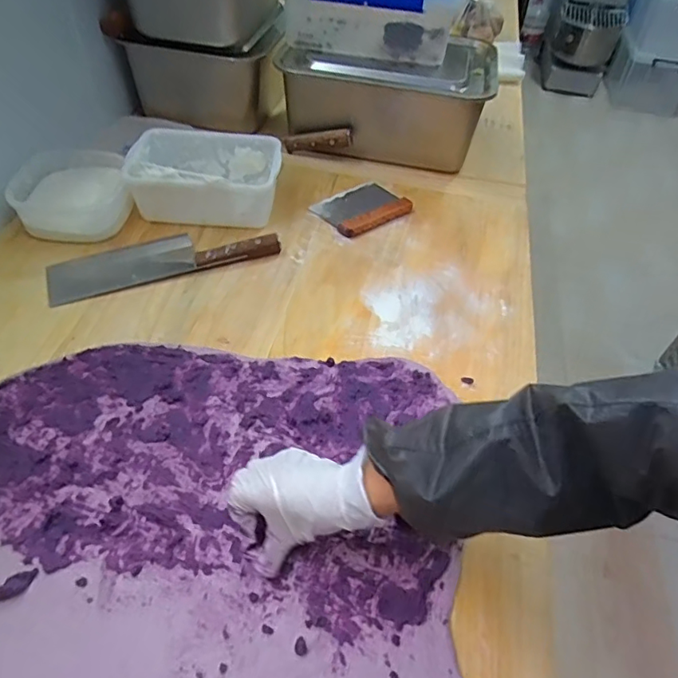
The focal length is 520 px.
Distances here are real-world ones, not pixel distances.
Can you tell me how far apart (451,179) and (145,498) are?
2.519ft

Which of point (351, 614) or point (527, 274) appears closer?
point (351, 614)

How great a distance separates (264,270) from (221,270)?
6.2cm

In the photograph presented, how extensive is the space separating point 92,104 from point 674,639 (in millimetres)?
1698

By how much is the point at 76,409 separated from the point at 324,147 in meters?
0.635

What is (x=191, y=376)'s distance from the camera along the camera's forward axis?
0.621m

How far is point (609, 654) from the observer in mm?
1233

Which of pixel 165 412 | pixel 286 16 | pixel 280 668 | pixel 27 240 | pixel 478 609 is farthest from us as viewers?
pixel 286 16

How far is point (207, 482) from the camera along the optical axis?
0.533 meters

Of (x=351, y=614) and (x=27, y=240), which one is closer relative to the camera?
(x=351, y=614)

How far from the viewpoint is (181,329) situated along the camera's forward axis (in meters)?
0.684

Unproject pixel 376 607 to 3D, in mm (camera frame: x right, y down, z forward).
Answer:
(33, 238, 464)

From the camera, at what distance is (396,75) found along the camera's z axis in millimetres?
906

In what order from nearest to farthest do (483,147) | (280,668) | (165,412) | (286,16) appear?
(280,668) → (165,412) → (286,16) → (483,147)

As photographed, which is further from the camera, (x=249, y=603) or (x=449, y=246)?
(x=449, y=246)

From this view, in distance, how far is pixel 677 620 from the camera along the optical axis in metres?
1.220

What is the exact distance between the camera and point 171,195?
0.780 m

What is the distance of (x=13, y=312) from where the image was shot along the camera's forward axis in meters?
0.694

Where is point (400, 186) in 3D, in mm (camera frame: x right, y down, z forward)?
(111, -277, 949)

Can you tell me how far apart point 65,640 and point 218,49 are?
917 millimetres

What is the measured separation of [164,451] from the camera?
554mm

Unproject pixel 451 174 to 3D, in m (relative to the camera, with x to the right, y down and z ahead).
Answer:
(0.216, -0.315, 1.002)

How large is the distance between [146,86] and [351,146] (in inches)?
16.48
